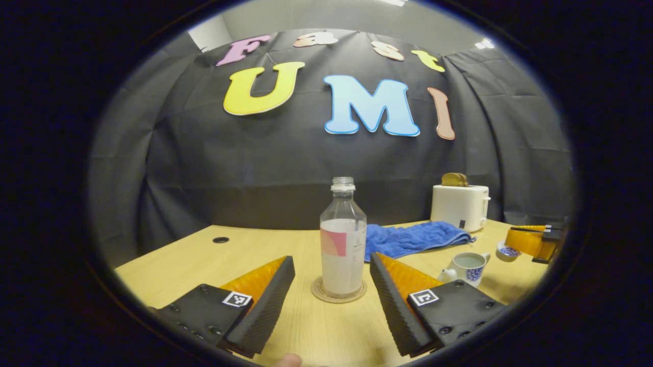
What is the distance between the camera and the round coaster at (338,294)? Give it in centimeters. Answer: 20.2
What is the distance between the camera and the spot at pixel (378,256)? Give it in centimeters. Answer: 13.2
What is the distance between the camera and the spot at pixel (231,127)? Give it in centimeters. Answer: 52.5
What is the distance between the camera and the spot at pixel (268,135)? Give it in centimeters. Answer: 53.3
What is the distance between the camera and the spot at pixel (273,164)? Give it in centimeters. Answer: 53.8
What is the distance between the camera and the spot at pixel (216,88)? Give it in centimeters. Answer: 51.5
